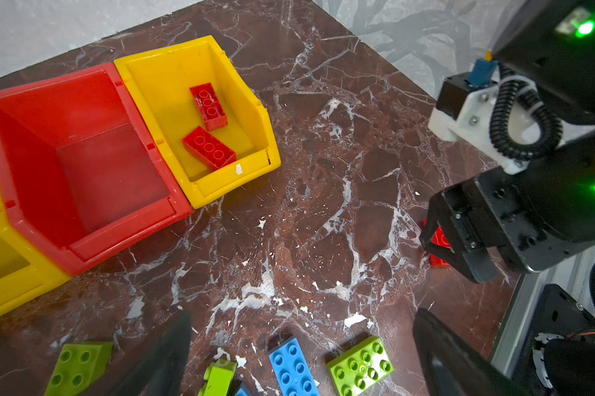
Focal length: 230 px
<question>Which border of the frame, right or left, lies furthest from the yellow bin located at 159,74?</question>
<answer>right</answer>
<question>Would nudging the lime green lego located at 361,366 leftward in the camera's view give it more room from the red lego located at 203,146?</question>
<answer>no</answer>
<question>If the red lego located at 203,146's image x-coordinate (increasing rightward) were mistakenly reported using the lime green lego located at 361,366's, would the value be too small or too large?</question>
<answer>too large</answer>
